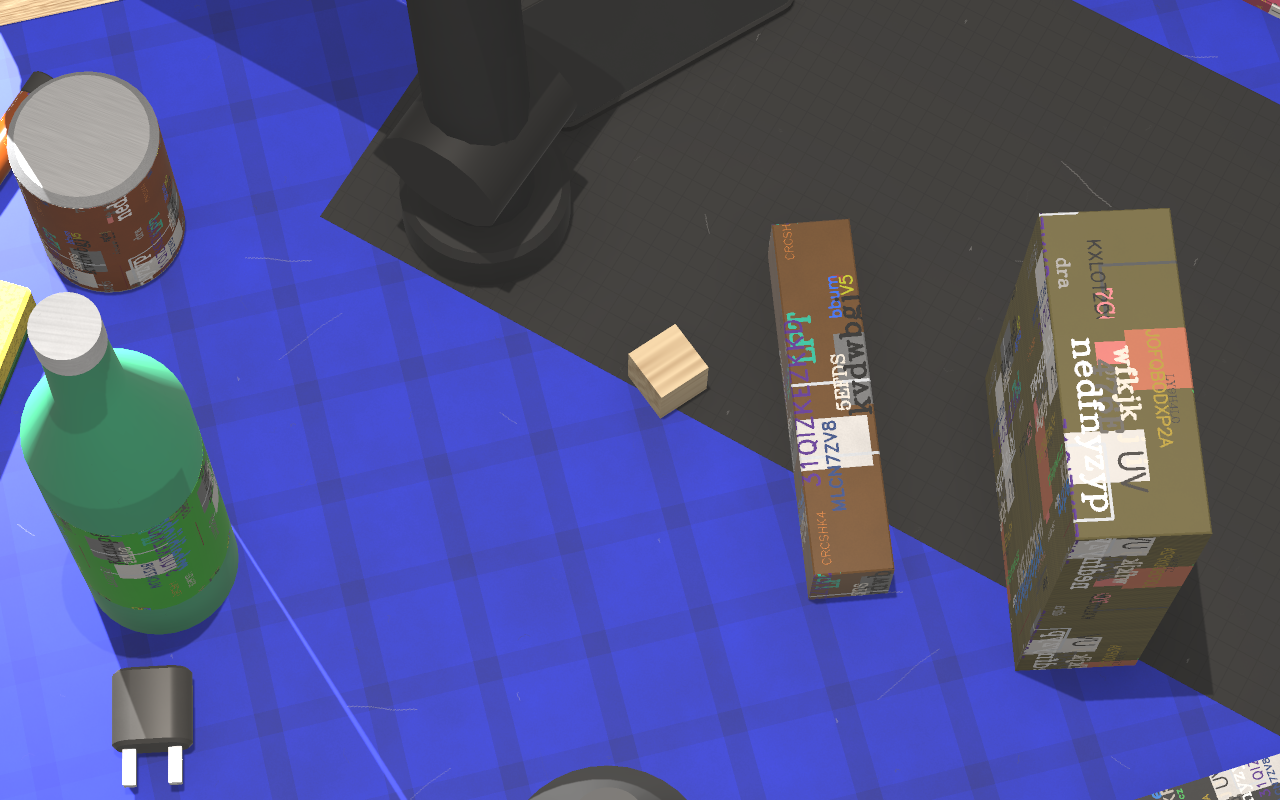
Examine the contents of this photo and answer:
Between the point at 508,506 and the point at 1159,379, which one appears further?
the point at 508,506

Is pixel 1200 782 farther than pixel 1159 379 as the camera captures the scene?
Yes

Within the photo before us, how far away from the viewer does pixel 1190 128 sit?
1602mm

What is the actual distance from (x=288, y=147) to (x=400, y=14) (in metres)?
0.098

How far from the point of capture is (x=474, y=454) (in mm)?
1528

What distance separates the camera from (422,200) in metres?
1.541

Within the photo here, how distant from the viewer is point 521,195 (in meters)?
1.522

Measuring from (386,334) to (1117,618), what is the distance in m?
0.402

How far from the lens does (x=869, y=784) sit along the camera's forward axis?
146.9 centimetres

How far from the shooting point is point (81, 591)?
1.498 m

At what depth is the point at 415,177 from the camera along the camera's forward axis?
148.8 cm

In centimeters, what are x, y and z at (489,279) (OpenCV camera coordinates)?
(-7.7, -6.2, 155.2)

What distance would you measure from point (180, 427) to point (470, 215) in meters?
0.228

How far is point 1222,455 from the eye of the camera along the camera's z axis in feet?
5.033

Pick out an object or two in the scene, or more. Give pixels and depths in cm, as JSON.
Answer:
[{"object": "box", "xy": [1095, 440], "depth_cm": 132.1}]

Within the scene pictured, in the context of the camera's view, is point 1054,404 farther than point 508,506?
No

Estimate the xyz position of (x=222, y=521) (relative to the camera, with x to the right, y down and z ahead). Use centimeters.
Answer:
(-19.9, 5.8, 144.0)

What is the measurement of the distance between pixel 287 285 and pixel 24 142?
0.164m
